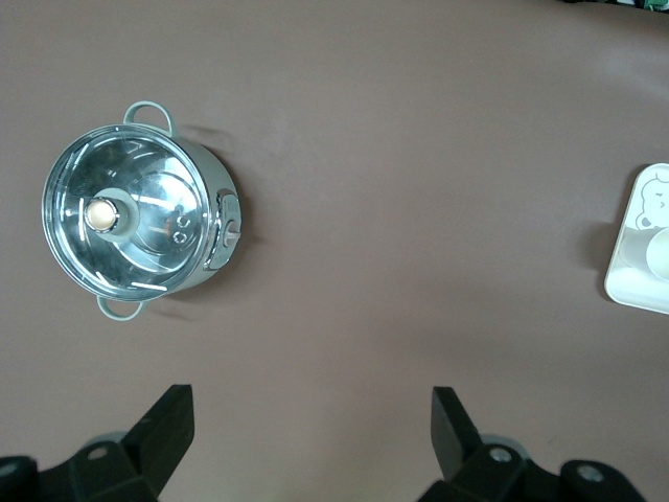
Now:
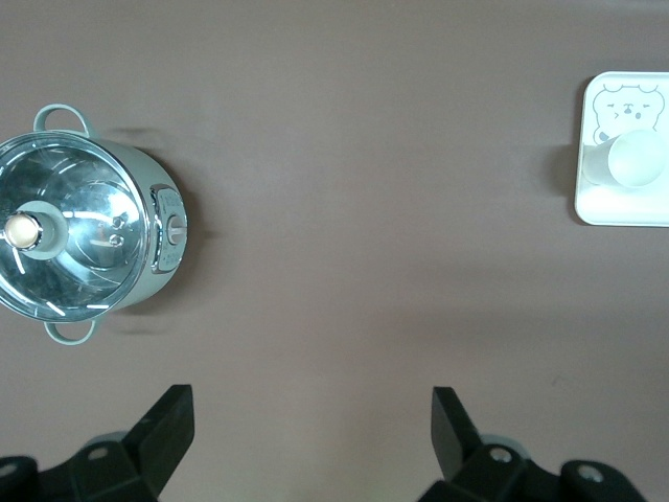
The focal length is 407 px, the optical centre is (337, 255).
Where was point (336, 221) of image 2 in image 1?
[376, 250]
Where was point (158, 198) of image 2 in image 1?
[222, 202]
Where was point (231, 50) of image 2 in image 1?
[311, 74]
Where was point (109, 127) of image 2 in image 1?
[184, 122]
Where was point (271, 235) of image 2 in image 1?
[313, 252]
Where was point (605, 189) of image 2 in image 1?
[637, 273]
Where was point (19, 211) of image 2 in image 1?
[100, 196]
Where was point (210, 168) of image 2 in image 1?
[269, 179]
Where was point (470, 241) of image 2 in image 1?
[499, 294]
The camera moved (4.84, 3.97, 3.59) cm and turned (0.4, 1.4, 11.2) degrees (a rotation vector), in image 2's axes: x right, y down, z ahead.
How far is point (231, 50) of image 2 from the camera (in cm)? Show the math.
In image 1: (311, 74)
Lens distortion: small
Corrected for the turn = (311, 74) rotated by (-0.4, -1.4, -11.2) degrees = (267, 86)
Disparity in x = 267 - 231 = 36 px
Pixels from centre = 267 - 337 = -70 px
Depth = (focal length × move right - pixels from centre × move ahead) / disparity = (407 × 4.84 - (-70) × 3.59) / 36 = (1969.88 - (-251.3)) / 36 = 2221.18 / 36 = 61.7 cm
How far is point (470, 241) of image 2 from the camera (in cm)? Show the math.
In image 1: (499, 294)
Lens distortion: small
Corrected for the turn = (499, 294) rotated by (-0.4, -1.4, -11.2) degrees = (492, 266)
Disparity in y = 266 - 241 = 25 px
Pixels from centre = 266 - 255 = 11 px
Depth = (focal length × move down - pixels from centre × move ahead) / disparity = (407 × 3.97 - 11 × 3.59) / 25 = (1615.79 - 39.49) / 25 = 1576.3 / 25 = 63.1 cm
